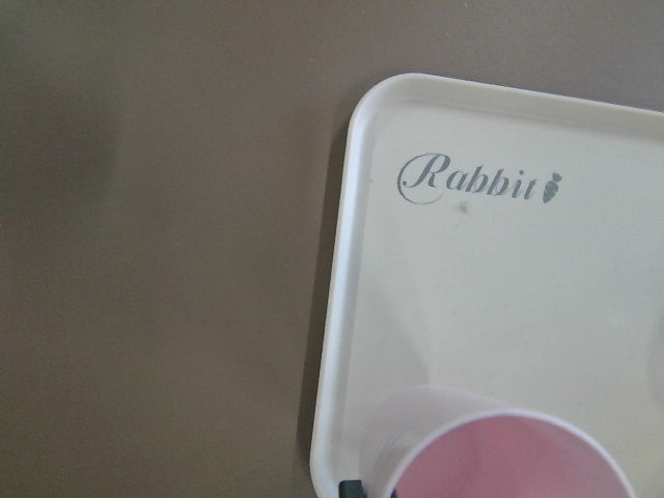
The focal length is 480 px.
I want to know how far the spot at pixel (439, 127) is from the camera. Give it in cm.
25 centimeters from the camera.
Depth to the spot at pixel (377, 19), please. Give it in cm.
That's 25 centimeters.
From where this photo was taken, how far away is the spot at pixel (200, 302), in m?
It's about 0.23 meters away.
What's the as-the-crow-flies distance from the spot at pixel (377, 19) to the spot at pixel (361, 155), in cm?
Roughly 7 centimeters in a straight line.
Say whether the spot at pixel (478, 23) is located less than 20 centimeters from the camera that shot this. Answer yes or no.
No
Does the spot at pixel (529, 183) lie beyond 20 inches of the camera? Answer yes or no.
No
